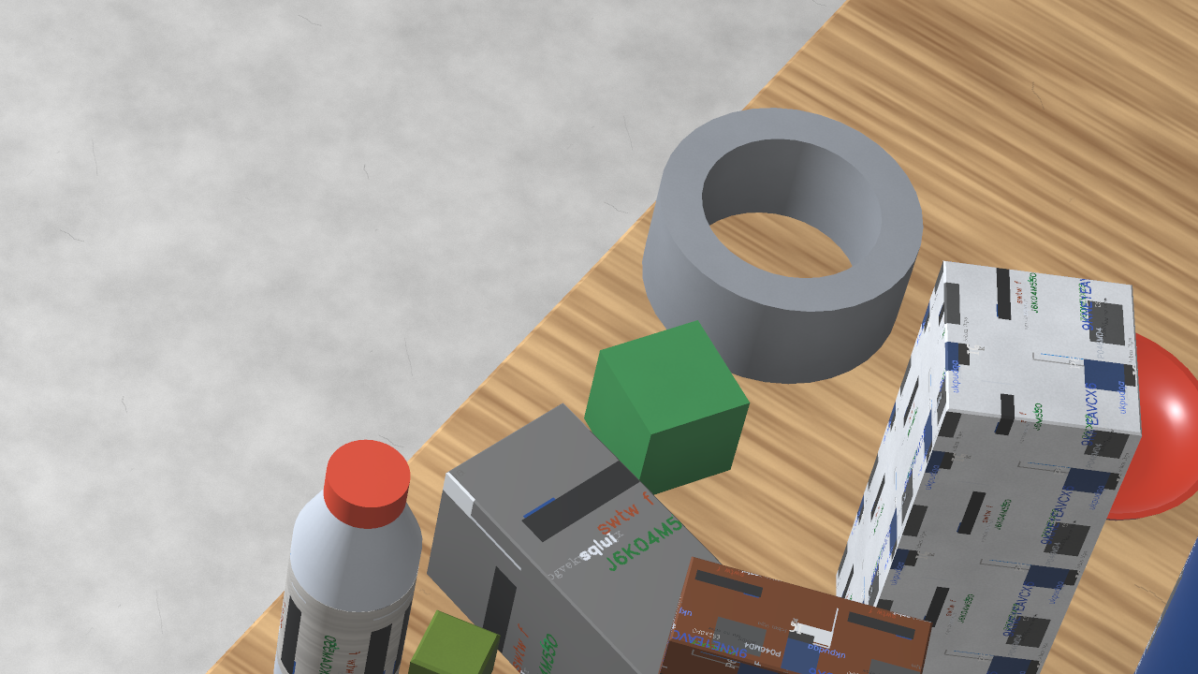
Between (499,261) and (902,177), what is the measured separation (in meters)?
1.088

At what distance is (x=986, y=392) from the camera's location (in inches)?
50.83

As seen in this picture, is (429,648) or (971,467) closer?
(971,467)

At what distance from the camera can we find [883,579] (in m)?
1.367

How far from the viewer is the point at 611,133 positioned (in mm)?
2718

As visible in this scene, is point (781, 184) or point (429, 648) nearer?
point (429, 648)

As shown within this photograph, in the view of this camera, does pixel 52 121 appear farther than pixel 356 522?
Yes

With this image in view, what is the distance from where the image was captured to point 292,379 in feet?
8.308

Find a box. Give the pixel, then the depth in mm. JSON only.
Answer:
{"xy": [999, 463], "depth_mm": 1306}

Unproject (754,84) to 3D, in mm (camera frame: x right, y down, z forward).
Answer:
(117, -189, 2770)

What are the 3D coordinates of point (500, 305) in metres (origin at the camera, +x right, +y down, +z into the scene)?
(-0.069, -0.022, 2.600)

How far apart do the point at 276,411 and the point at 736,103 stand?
461 mm

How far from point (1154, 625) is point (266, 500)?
1.074m

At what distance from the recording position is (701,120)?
107.85 inches

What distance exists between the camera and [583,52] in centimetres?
276.5

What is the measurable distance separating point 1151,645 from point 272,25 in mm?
1435

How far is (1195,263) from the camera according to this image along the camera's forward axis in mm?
1615

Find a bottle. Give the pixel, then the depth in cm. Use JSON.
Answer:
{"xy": [352, 568], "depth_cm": 132.7}

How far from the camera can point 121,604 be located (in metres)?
2.397
